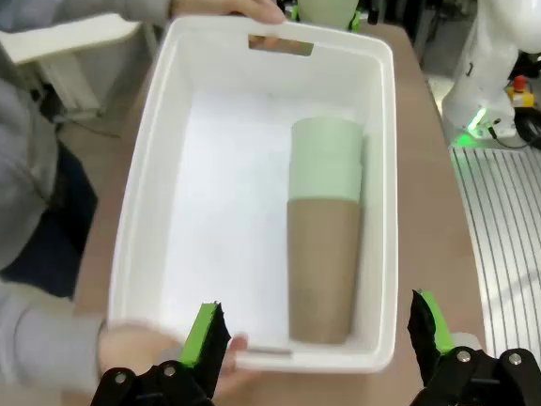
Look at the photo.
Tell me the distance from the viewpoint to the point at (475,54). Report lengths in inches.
It's about 24.3 inches away.
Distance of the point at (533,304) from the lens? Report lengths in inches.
I'd say 20.9 inches.
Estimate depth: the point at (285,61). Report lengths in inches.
Its depth is about 14.8 inches.
